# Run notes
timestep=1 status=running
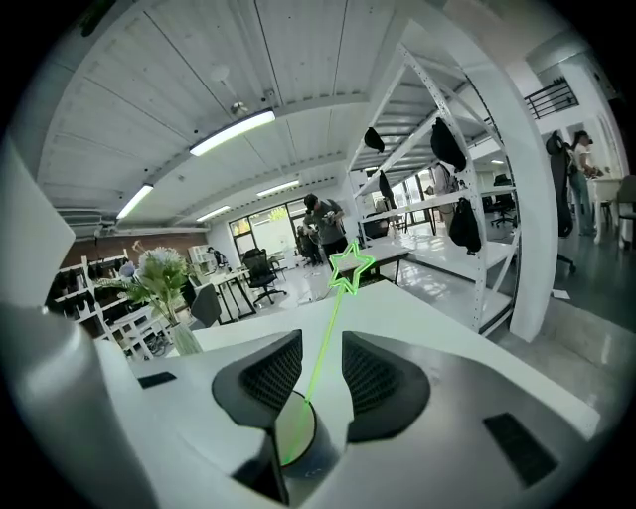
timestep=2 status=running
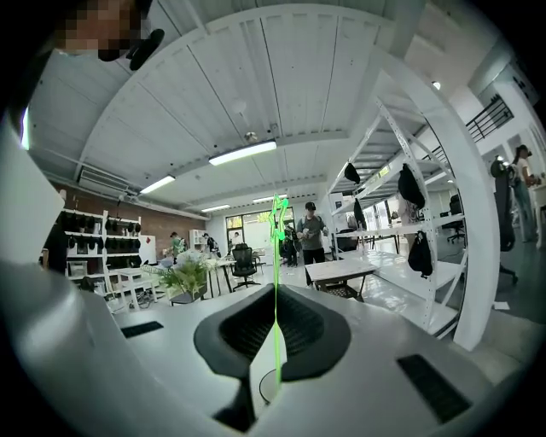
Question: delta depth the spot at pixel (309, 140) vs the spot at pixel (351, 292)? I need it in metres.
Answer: Approx. 1.00 m

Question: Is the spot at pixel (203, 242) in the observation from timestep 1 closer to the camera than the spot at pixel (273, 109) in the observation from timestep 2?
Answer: No

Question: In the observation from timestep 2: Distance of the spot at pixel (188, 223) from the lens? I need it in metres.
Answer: Approx. 6.32 m

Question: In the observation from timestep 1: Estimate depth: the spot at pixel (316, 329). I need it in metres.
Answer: Approx. 0.44 m

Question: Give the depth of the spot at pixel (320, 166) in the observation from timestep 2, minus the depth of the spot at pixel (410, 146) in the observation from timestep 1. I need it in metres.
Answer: 3.29 m

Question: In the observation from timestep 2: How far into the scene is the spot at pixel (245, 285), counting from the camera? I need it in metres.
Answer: Approx. 3.43 m

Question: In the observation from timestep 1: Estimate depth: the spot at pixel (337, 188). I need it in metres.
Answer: Approx. 5.21 m

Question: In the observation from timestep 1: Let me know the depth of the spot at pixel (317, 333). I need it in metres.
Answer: Approx. 0.42 m

